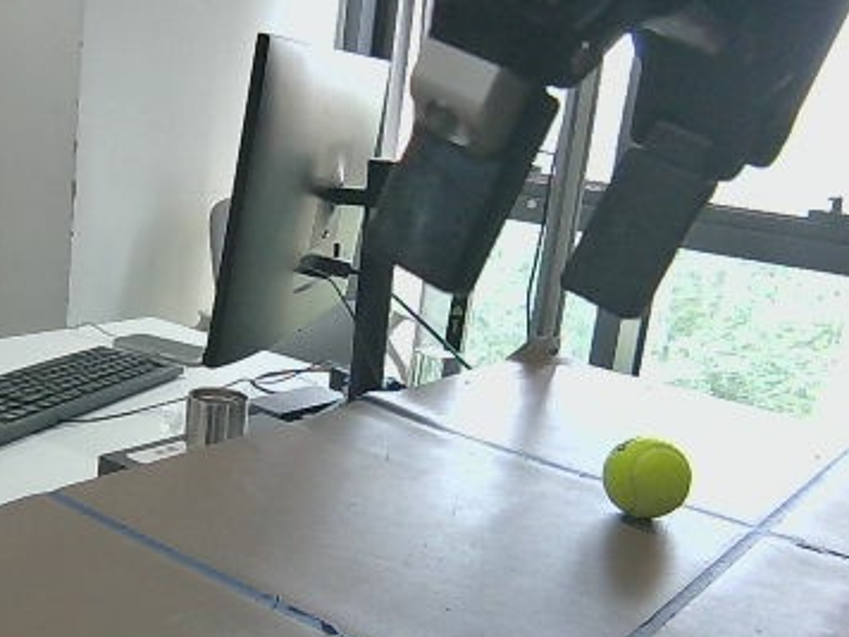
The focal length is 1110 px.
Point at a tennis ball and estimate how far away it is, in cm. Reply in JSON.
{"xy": [645, 475], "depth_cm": 86.7}
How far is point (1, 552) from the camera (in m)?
0.72
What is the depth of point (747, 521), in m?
0.92
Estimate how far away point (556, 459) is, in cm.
102.7
